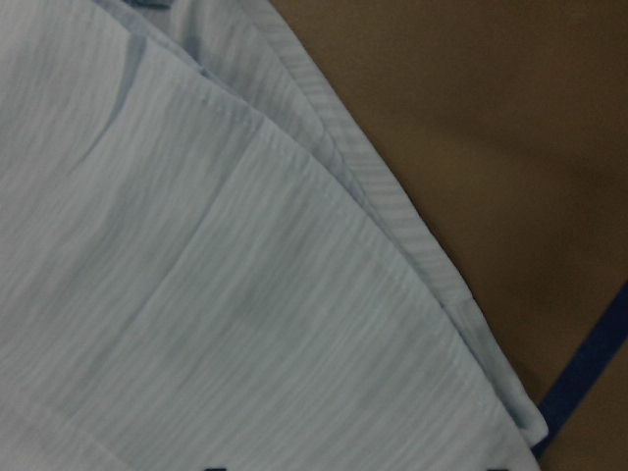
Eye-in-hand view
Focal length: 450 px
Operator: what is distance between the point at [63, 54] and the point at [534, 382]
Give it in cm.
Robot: ~21.7 cm
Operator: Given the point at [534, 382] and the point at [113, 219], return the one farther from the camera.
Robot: The point at [113, 219]
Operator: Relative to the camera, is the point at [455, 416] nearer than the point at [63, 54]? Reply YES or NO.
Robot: YES
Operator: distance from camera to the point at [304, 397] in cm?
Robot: ~17.0 cm
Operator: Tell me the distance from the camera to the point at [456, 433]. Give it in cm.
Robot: ~15.7 cm
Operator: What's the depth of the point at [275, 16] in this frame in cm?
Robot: ~16.5 cm
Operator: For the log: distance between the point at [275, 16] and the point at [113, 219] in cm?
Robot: ~10.1 cm
